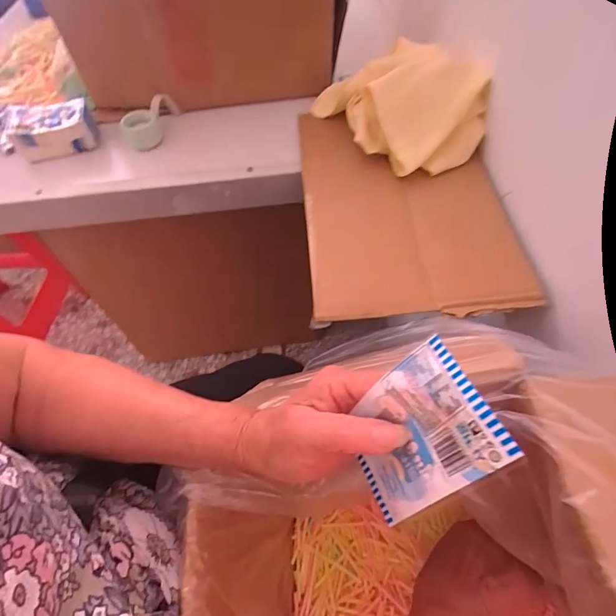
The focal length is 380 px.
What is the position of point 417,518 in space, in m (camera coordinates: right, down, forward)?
(0.120, 0.230, 0.416)

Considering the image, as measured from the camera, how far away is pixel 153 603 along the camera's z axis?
23.6 centimetres

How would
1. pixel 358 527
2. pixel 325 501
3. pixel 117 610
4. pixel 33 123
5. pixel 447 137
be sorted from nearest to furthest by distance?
pixel 117 610 → pixel 325 501 → pixel 358 527 → pixel 447 137 → pixel 33 123

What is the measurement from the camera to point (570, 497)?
0.683ft

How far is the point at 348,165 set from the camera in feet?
1.64

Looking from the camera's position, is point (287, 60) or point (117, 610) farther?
point (287, 60)

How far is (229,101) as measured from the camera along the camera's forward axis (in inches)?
23.74

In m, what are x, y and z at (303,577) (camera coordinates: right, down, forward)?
(-0.005, 0.283, 0.400)

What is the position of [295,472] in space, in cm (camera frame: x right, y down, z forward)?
(-0.8, 10.7, 24.6)

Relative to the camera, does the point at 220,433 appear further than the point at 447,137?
No

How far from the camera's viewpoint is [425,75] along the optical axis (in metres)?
0.47

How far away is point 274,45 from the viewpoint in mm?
434

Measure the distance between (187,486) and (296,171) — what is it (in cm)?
39.6

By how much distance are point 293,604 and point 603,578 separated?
0.30 meters

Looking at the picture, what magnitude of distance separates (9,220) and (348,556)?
2.026 ft

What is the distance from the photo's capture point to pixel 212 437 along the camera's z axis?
265 millimetres

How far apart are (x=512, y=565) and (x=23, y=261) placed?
1333mm

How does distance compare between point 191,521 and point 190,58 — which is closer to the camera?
point 191,521

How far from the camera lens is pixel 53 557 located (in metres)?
0.18

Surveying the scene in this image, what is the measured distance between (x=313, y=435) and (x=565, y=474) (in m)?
0.14

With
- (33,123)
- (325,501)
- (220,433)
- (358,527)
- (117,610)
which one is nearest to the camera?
(117,610)

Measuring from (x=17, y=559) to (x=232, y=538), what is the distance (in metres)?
0.17

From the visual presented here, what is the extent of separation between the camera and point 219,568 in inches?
11.28
